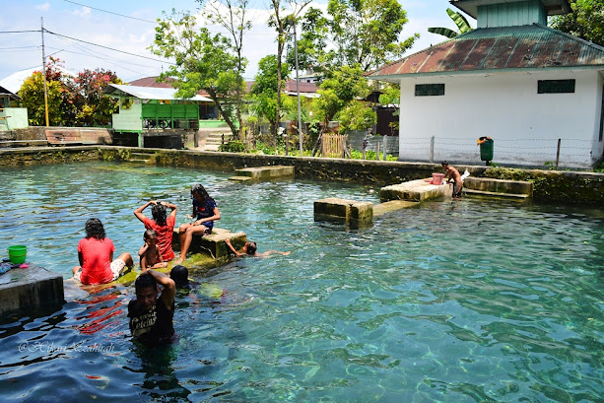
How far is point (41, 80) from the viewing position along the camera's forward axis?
37.4 meters

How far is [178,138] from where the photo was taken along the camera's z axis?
119 ft

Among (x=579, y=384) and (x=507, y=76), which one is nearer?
(x=579, y=384)

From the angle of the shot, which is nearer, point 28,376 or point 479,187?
point 28,376

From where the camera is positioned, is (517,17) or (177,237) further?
(517,17)

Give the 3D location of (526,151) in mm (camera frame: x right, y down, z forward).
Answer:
(8938, -1998, 20493)

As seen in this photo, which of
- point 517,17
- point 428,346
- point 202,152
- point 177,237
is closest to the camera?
point 428,346

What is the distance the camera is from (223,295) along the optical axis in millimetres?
7929

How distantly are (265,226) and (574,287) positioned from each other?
713cm

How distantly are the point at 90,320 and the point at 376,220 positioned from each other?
8.44 meters

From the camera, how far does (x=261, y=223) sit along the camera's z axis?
13440 mm

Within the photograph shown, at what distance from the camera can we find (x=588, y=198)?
16.2m

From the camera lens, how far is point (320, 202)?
13.9m

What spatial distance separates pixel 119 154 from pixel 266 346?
27.2 m

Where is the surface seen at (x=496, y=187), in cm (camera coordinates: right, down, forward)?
(649, -46, 1721)

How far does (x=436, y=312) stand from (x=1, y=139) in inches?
1308

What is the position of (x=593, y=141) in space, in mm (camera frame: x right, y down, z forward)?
(10983, -2262, 19408)

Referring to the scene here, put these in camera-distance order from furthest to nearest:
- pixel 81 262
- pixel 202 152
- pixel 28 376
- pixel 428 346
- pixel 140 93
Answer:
pixel 140 93
pixel 202 152
pixel 81 262
pixel 428 346
pixel 28 376

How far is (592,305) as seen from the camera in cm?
774

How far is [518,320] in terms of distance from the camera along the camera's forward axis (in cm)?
719

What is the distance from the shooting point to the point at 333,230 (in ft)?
41.3

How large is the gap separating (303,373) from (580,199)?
45.9 ft

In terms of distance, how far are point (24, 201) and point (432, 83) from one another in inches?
648
